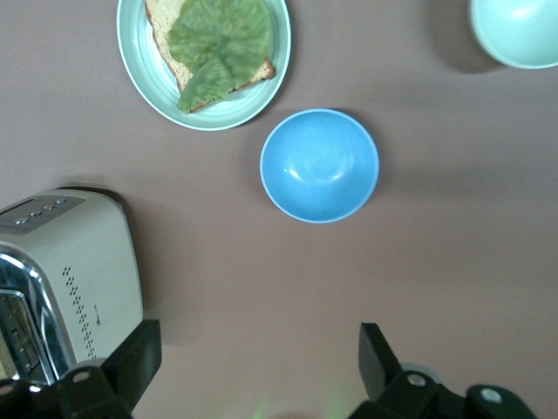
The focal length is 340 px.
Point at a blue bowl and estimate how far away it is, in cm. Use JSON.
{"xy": [318, 161], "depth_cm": 42.9}
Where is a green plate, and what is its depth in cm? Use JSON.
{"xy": [153, 80], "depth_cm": 41.1}
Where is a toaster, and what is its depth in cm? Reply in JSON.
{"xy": [71, 291], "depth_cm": 37.9}
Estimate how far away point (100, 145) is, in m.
0.466
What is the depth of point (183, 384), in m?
0.635
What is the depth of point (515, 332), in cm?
50.4
